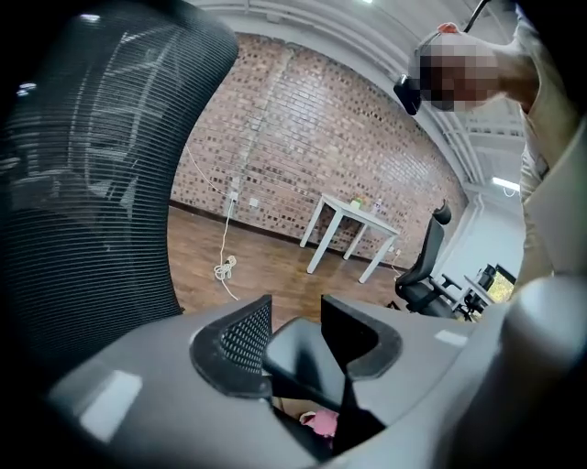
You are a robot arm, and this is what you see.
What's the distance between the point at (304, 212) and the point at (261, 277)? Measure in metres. 0.942 m
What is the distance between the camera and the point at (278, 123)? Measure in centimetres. 123.7 cm
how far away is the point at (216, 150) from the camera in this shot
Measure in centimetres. 126.1 cm
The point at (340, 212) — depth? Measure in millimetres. 1123 mm
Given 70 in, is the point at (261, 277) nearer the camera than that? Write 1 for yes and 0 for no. 1
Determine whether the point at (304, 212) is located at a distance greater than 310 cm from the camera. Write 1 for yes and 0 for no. 0
